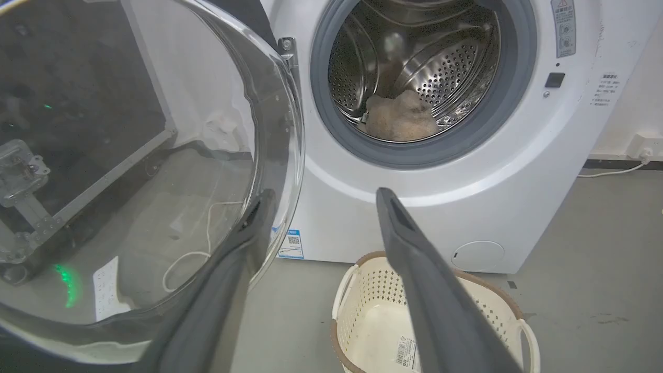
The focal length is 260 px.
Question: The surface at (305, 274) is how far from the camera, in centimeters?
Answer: 67 centimeters

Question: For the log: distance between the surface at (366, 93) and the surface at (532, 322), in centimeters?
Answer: 71 centimeters

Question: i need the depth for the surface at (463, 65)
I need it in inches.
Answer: 26 inches

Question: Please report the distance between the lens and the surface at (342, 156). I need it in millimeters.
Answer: 498 millimeters

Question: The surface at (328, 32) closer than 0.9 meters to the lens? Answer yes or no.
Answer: yes

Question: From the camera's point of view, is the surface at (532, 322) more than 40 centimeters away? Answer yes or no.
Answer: yes

